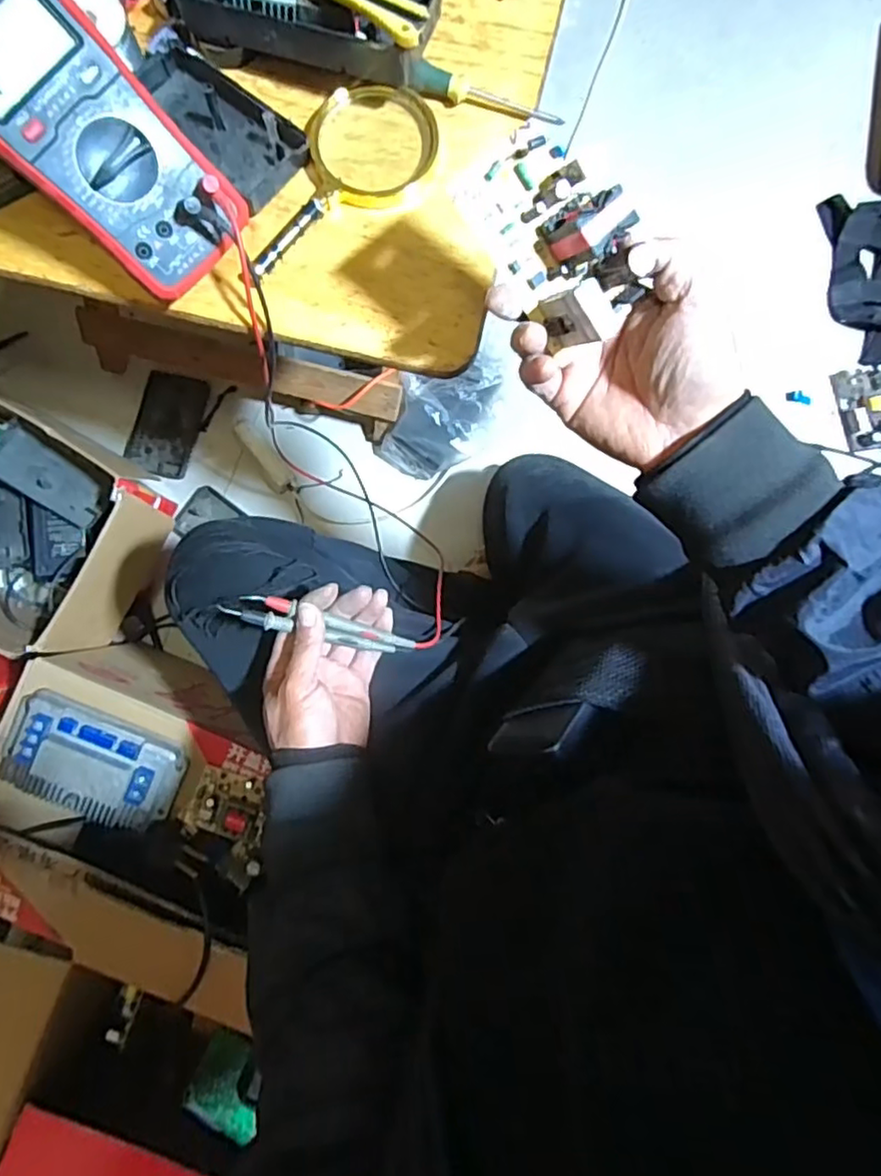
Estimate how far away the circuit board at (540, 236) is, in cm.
33.5
